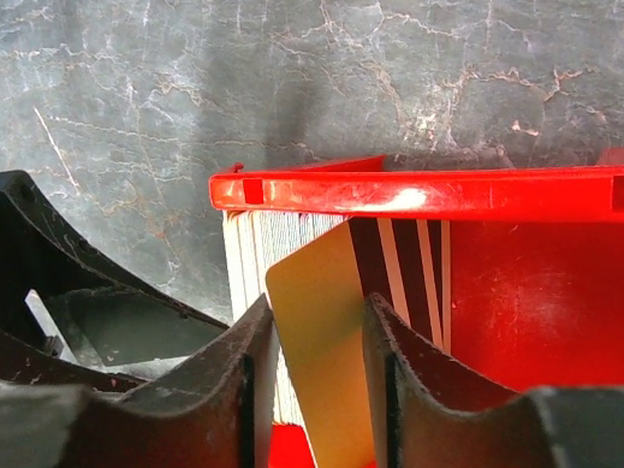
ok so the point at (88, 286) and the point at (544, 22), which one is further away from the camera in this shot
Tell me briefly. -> The point at (88, 286) is further.
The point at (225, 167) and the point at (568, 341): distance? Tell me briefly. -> They're about 172 millimeters apart.
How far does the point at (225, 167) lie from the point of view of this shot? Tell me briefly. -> The depth is 241 millimeters.
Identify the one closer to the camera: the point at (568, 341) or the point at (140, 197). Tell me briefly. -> The point at (568, 341) sits closer.
